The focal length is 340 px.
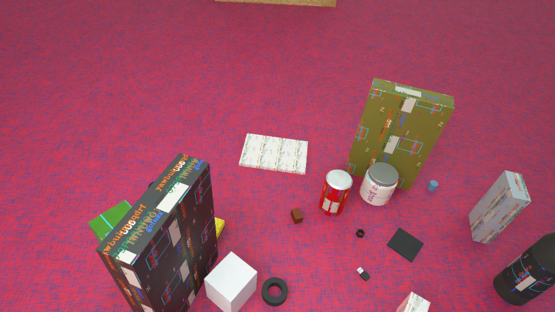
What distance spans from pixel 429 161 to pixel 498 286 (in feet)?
1.36

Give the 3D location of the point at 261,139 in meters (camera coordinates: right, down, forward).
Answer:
(-0.052, -0.052, 1.071)

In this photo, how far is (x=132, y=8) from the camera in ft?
5.57

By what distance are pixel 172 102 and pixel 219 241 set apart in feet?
1.93

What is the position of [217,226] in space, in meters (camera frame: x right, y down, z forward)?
(-0.145, 0.172, 0.819)

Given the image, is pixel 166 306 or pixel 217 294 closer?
pixel 166 306

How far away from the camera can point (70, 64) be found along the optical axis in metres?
1.31

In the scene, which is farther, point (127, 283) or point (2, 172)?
point (2, 172)

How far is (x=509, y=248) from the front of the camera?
2.850 ft

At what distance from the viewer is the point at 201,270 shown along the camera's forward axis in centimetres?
70.3

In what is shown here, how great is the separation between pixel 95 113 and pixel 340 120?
0.82 metres

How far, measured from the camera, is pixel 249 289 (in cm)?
70.1

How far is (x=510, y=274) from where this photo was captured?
0.74 metres

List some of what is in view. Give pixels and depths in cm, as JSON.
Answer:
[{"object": "jar", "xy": [379, 183], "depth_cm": 87.2}, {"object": "box", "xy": [165, 240], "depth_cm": 50.2}, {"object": "block", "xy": [297, 215], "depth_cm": 86.4}]

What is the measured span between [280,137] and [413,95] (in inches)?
17.52

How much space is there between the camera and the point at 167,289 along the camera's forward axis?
0.57 metres

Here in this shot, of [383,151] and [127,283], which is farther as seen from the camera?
[383,151]

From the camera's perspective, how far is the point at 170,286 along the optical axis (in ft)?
1.89
